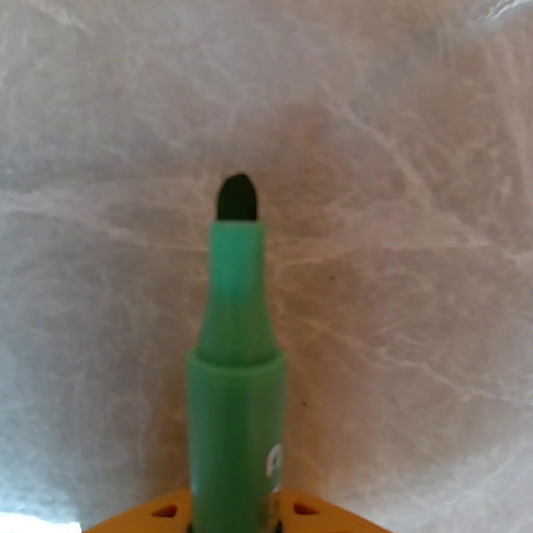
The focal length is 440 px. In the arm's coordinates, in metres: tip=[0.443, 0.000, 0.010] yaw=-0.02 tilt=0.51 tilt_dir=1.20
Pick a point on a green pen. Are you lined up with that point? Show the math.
Green pen: pixel (236, 413)
Where the gripper would land: (235, 494)
Error right in the picture ≈ -0.006 m
Error up in the picture ≈ 0.030 m
Picture right, in the arm's axes = (cos(yaw), sin(yaw)) = (cos(-0.02), sin(-0.02)) = (1.000, -0.020)
Picture up, in the arm's axes = (-sin(yaw), cos(yaw)) = (0.020, 1.000)
Move = error right × picture right + error up × picture up = -0.006 × (1.000, -0.020) + 0.030 × (0.020, 1.000) = (-0.005, 0.030) m
Target = tip + move = (0.443, 0.000) + (-0.005, 0.030) = (0.438, 0.030) m
Length of the move = √((-0.005)² + 0.030²) = 0.030 m
Lined up (within 0.02 m)? 0.030 ≥ 0.02, so no
